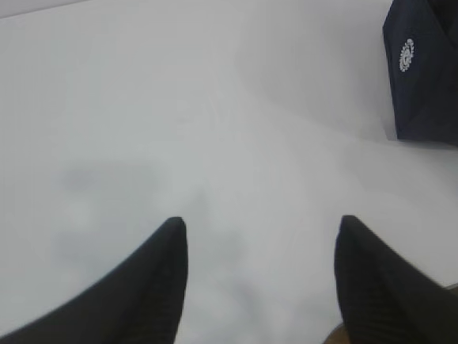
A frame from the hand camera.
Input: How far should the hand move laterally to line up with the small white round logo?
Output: Measured left/right from the fingertips, the small white round logo sits 16.6 cm right.
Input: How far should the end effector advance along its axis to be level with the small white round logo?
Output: Counting only the direction the gripper points, the small white round logo is ahead of the jaw tips by 33.8 cm.
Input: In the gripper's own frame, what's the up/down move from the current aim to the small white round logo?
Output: In the end effector frame, the vertical misalignment between the approach axis and the small white round logo is 0.6 cm up.
